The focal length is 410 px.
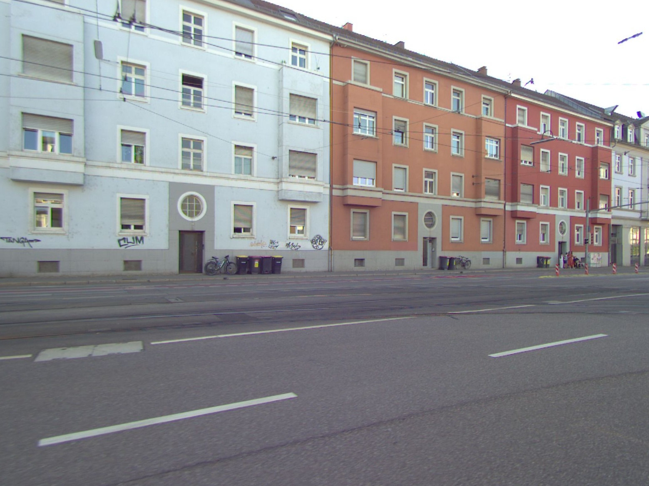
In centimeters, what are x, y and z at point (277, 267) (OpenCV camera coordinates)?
(-286, 142, 2480)

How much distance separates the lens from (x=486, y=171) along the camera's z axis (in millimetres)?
34662

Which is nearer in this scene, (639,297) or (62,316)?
(62,316)

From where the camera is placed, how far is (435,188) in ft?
106

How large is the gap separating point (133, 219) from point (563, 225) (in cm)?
3954

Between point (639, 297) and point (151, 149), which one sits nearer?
point (639, 297)

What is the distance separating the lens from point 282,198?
25602 mm

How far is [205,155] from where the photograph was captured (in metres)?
23.2

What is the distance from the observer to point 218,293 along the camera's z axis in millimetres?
12493

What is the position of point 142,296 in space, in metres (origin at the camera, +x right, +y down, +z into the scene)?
(-5.21, 1.46, 11.71)

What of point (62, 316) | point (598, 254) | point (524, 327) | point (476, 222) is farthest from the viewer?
point (598, 254)

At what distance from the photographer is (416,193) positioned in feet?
103

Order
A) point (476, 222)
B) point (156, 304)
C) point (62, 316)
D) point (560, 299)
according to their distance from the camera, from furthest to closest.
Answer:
1. point (476, 222)
2. point (560, 299)
3. point (156, 304)
4. point (62, 316)

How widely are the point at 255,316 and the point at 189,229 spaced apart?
52.3ft

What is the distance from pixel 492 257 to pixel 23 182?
33.5m

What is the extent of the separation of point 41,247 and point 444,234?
26.8 meters

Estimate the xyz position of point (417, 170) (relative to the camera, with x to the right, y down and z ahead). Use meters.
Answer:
(7.07, -5.33, 31.42)

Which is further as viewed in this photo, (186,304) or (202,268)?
(202,268)

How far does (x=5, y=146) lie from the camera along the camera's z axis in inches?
732

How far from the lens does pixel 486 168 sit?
34.6 metres

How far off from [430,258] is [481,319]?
81.7 ft

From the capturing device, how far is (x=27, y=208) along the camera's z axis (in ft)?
62.4

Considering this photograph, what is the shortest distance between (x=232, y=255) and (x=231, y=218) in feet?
6.73
